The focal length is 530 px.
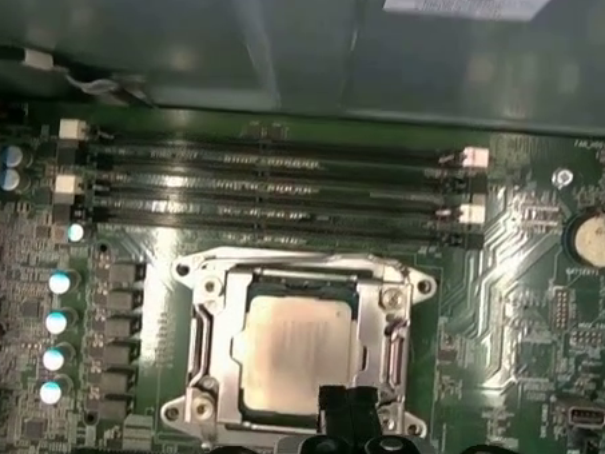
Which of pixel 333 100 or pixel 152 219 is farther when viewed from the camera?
pixel 152 219

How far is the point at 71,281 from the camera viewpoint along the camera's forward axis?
204 millimetres

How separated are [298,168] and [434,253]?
0.062 m

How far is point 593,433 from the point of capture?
20.6 cm

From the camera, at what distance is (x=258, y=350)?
0.657ft

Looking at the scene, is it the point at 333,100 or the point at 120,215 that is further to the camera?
the point at 120,215

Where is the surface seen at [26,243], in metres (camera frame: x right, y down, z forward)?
(-0.108, 0.006, 0.209)

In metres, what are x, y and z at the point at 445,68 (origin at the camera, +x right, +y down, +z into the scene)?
(0.039, -0.043, 0.142)

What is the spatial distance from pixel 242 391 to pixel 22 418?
0.088 m

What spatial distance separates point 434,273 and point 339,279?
0.038 m

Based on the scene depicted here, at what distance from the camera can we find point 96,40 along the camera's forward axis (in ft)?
0.484

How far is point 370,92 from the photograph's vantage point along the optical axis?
17.4 centimetres

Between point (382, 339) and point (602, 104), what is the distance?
0.363 ft

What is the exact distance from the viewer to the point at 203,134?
20.7 centimetres

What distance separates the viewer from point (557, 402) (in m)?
0.206

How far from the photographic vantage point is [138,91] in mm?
200
